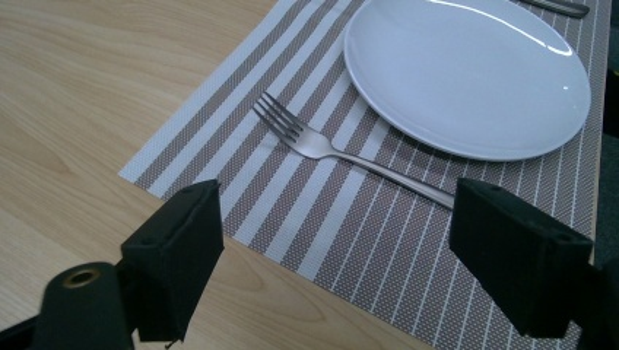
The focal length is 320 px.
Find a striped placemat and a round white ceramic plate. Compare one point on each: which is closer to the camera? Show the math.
Striped placemat: at (345, 228), depth ≈ 20.7 cm
Round white ceramic plate: at (467, 72), depth ≈ 27.8 cm
Comparison: 20.7 < 27.8
Closer: striped placemat
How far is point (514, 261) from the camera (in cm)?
7.0
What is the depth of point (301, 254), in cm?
19.8
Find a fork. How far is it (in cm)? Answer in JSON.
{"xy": [300, 136], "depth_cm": 23.4}
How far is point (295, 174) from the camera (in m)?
0.224
